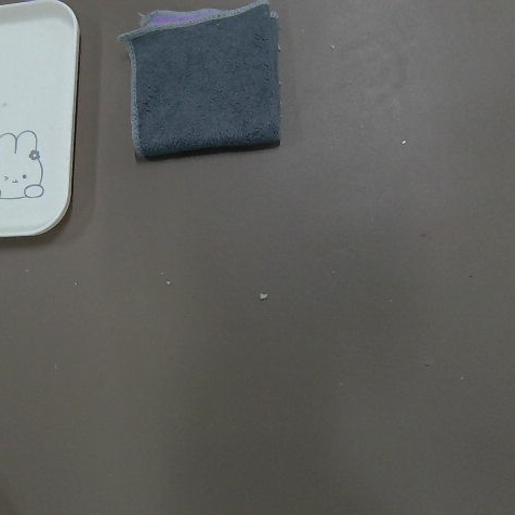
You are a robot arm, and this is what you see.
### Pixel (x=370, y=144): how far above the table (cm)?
0.0 cm

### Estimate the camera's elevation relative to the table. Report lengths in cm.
38.0 cm

